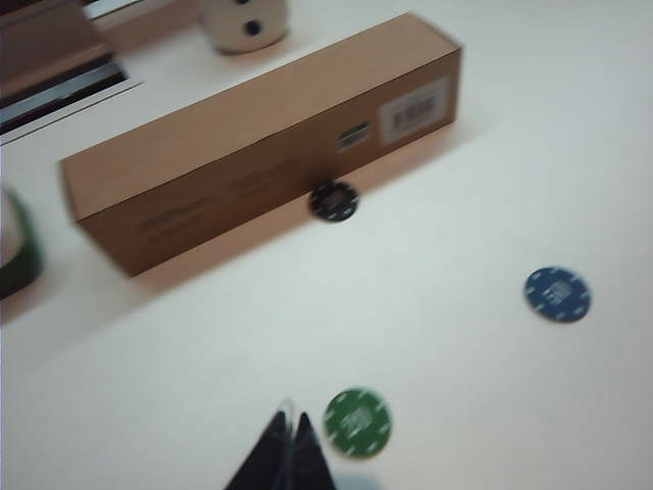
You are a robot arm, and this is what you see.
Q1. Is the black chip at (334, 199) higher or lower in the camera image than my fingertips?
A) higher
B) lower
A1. A

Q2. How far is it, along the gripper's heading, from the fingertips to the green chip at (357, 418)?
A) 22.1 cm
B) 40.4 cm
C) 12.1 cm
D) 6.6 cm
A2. C

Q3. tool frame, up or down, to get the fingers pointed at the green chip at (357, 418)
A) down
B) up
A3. A

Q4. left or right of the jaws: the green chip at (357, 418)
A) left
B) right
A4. B

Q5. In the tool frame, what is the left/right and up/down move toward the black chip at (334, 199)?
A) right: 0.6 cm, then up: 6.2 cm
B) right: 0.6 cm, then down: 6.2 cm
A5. B

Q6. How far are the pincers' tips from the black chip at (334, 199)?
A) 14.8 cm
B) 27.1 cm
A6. B

